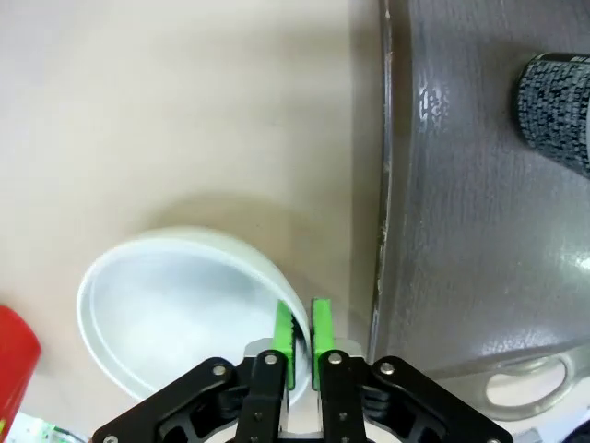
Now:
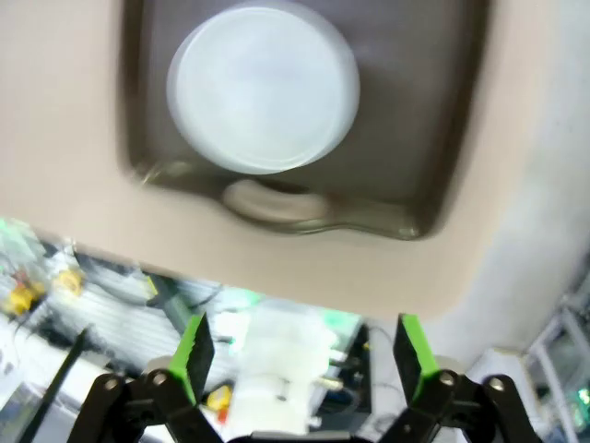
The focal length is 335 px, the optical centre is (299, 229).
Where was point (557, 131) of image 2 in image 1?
hidden
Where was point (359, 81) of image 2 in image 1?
out of view
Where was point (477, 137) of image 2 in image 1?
out of view
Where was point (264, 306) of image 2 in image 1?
hidden
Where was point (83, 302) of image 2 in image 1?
out of view
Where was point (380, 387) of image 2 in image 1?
hidden
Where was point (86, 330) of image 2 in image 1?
out of view
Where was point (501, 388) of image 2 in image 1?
on the gripper
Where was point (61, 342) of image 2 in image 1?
out of view
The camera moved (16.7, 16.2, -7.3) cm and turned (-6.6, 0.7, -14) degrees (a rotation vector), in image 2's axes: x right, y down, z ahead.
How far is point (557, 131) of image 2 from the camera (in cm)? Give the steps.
In image 1: hidden, so can't triangulate
Depth by eye ≈ 100.1 cm
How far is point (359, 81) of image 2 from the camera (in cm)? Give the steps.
In image 1: out of view, so can't triangulate
Depth by eye ≈ 23.9 cm
